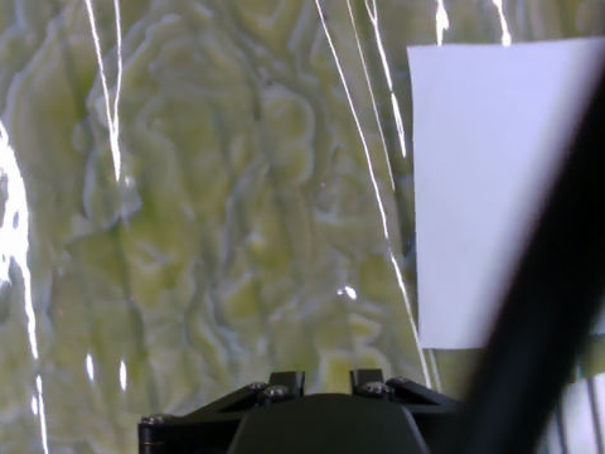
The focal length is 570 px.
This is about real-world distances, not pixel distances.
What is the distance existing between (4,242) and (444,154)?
430mm

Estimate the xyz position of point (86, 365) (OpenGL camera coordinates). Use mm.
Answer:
(-208, -133, -559)

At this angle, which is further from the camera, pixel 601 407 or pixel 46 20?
pixel 601 407

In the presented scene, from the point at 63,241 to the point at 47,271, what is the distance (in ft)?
0.11

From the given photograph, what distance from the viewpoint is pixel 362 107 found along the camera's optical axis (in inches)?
21.94

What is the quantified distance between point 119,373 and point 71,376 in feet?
0.15

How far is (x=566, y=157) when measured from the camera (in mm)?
574

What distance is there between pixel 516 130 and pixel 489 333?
0.21 m

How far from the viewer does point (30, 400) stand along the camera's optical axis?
55.9 cm

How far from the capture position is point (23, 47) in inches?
21.24

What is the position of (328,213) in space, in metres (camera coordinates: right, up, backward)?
(0.026, 0.013, -0.562)

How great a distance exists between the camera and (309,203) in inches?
22.09

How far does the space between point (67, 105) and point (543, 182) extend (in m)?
0.47

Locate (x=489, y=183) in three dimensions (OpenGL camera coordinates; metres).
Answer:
(0.190, 0.044, -0.570)

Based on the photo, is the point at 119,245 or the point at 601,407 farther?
the point at 601,407

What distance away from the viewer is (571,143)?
0.57 m

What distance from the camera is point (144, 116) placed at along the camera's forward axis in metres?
0.55

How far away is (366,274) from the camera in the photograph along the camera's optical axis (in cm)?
56.8

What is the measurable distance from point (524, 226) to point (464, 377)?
6.57 inches

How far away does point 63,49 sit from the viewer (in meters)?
0.54
